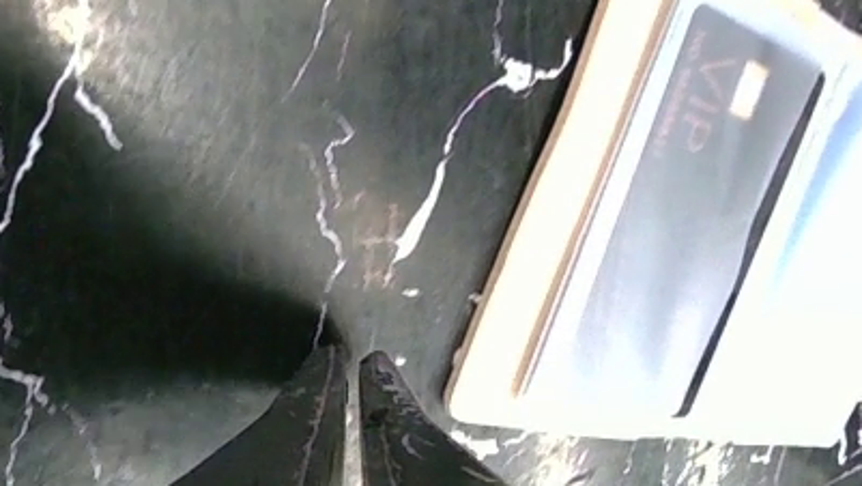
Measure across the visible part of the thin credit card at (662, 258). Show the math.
Actual size ≈ 8.3 cm
Endpoints: (604, 401), (756, 33)
Apparent size = √((756 - 604)² + (401 - 33)²) = 398 px
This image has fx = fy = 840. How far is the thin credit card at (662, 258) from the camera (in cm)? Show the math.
Distance from the camera = focal length × actual size / apparent size = 840 × 8.3 / 398 = 17.5 cm
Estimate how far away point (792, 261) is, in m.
0.205
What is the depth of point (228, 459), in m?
0.093
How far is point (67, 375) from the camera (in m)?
0.127
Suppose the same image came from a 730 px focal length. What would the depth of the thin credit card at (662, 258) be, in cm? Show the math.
Distance from the camera = focal length × actual size / apparent size = 730 × 8.3 / 398 = 15.2 cm
